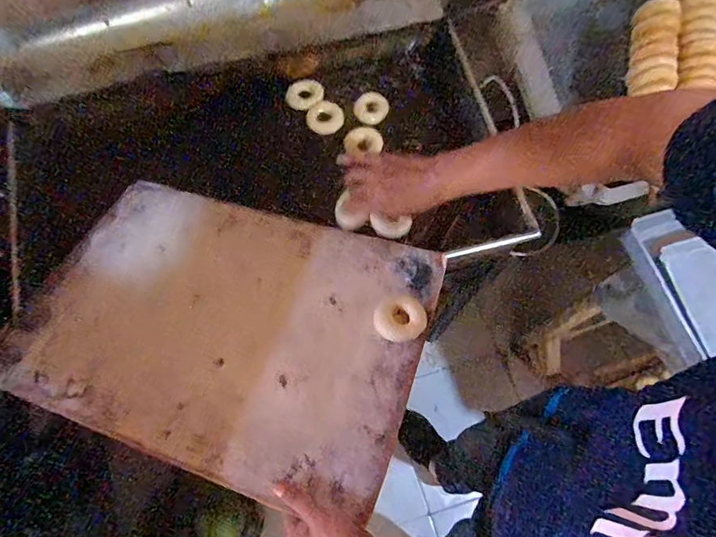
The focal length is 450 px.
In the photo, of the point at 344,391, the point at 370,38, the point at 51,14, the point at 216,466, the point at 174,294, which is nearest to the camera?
the point at 216,466

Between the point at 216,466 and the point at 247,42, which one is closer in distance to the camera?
the point at 216,466

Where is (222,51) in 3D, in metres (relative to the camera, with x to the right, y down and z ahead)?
(-0.266, -0.419, 0.883)

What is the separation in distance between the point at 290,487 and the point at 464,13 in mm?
890

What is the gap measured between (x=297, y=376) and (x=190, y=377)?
15.2 centimetres

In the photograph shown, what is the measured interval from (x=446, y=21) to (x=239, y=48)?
407 millimetres

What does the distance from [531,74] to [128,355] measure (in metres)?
0.87

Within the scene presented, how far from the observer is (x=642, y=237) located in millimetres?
833

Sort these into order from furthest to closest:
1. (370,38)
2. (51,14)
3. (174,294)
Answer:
(370,38), (51,14), (174,294)

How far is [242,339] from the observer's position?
0.65 m

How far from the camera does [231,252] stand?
731 millimetres

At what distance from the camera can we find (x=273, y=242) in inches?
29.18

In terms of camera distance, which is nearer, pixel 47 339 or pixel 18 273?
pixel 47 339

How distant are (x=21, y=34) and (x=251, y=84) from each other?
39.4 centimetres

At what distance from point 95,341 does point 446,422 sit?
45.59 inches

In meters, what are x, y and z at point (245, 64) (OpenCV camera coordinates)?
(-0.226, -0.403, 0.907)

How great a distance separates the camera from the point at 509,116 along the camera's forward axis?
2.738 ft

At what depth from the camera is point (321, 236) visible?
2.464ft

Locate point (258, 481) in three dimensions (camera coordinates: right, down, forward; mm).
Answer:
(-122, 259, 528)

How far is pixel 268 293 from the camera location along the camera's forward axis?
687 millimetres

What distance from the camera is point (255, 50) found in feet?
2.96

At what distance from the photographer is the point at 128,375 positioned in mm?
608

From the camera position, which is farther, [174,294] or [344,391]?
[174,294]
